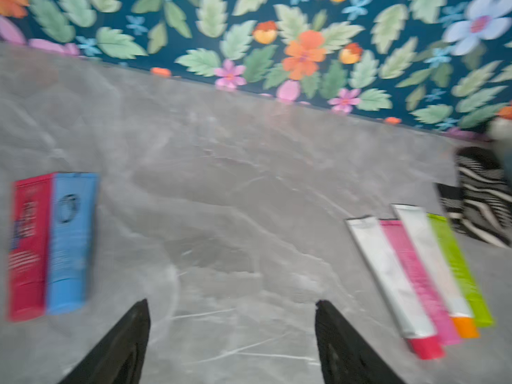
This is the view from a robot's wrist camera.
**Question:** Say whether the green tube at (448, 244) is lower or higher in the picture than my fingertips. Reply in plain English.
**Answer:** In the picture, the green tube at (448, 244) appears higher than the fingertips.

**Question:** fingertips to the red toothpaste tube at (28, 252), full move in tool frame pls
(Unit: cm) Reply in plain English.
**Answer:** It's 20.2 cm left, 7.1 cm down and 10.8 cm forward.

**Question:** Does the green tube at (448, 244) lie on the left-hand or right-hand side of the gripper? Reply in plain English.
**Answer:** It's right for the green tube at (448, 244).

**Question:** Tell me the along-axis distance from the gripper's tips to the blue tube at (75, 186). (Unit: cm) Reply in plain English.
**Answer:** 17.7 cm forward.

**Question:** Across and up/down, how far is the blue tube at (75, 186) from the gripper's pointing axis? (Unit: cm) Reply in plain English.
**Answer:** The sideways and vertical offset from the gripper's axis to the blue tube at (75, 186) is 19.0 cm left and 4.1 cm down.

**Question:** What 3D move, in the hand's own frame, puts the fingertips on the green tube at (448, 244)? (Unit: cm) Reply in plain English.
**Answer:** The fingertips will meet the green tube at (448, 244) after a gripper-frame move of 31.3 cm right, 14.9 cm down and 20.5 cm forward.

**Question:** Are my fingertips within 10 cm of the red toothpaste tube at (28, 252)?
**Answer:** No

